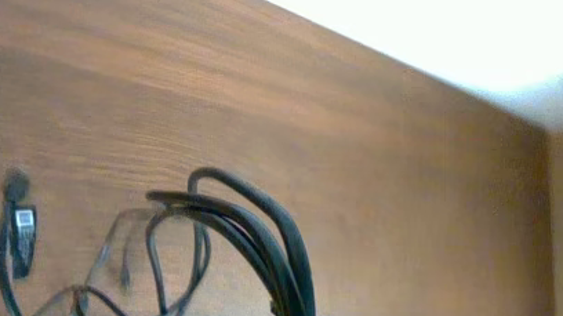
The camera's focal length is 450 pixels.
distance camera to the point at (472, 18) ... 578 mm
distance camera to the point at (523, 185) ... 851 mm
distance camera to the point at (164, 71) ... 486 mm
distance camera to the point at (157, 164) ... 463 mm
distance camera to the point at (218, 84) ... 518 mm
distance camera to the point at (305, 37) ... 602 mm
